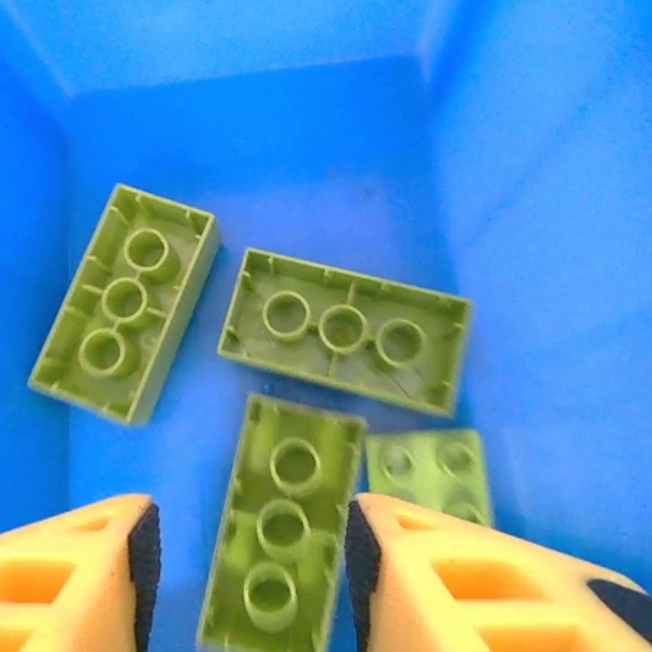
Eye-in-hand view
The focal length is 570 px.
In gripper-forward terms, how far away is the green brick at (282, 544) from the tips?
1.4 inches

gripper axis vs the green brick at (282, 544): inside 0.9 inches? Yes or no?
no

